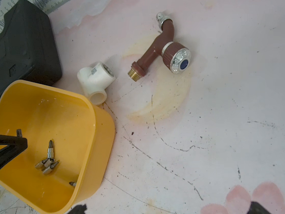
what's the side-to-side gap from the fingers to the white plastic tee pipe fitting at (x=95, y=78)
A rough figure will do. 0.12 m left
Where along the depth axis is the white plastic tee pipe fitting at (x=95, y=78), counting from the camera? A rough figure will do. 0.29 m
